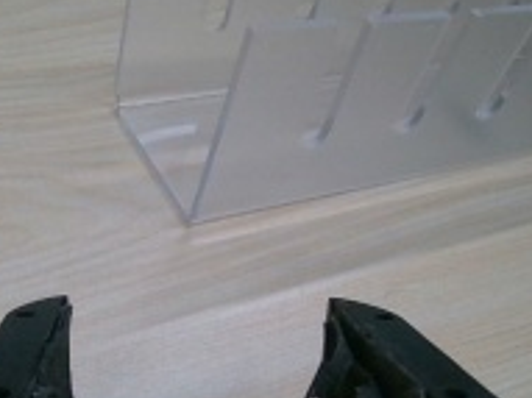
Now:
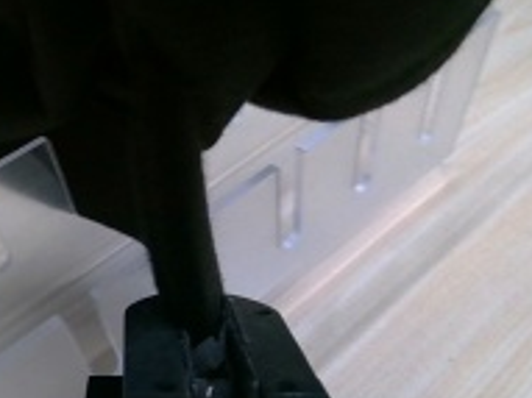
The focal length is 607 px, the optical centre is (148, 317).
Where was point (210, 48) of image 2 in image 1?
moved
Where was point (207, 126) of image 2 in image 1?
moved
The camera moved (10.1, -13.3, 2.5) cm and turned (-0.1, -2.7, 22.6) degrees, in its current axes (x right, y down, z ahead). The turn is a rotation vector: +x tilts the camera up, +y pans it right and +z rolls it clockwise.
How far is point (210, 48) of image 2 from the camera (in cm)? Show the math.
In image 1: it moved, so can't triangulate
Depth ≈ 7.2 cm
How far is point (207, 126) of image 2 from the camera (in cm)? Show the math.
In image 1: it moved, so can't triangulate
Depth ≈ 8.3 cm
